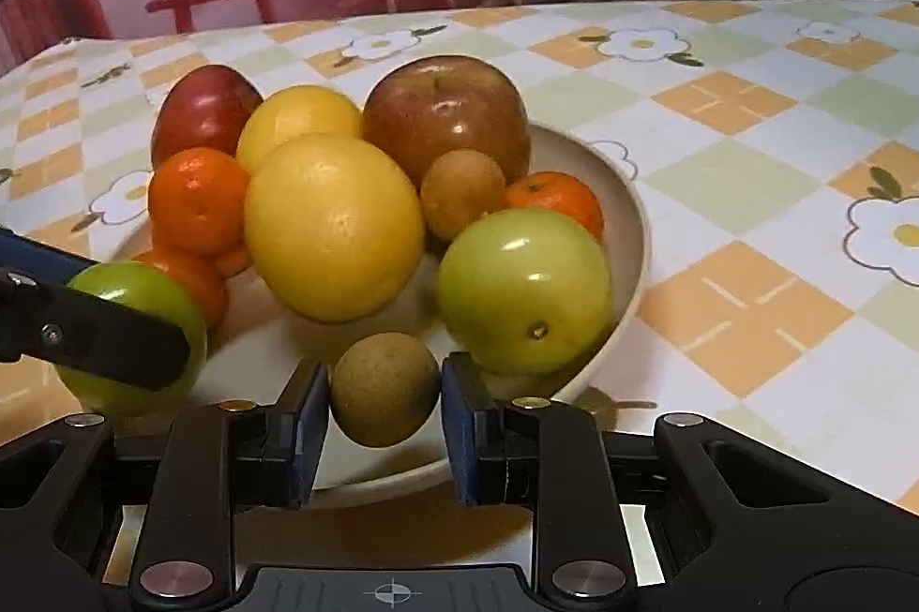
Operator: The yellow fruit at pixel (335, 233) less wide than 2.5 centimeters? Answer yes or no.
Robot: no
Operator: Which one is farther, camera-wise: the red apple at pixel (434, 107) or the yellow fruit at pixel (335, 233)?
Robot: the red apple
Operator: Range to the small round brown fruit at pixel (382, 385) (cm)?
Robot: roughly 13.1 centimeters
